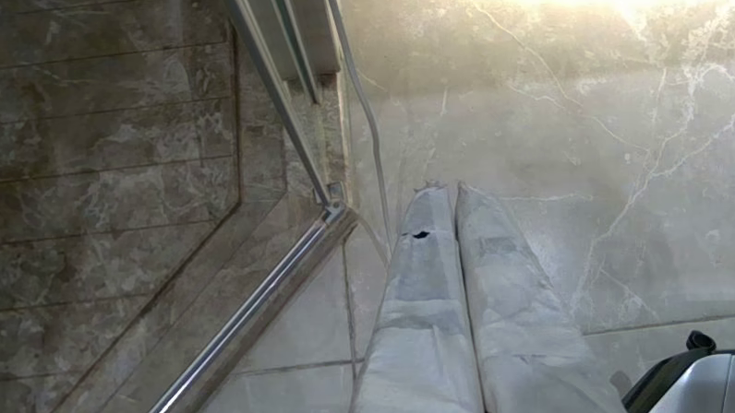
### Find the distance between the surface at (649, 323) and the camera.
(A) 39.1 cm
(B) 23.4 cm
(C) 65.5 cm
C

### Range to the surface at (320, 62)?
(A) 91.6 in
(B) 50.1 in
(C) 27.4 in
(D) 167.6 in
C

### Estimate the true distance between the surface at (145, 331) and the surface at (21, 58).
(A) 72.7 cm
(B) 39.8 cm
B

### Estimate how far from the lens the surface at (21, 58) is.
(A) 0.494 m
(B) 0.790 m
B

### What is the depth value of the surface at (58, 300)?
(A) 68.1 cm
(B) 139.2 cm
A

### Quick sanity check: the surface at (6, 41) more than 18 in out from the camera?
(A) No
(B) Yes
B

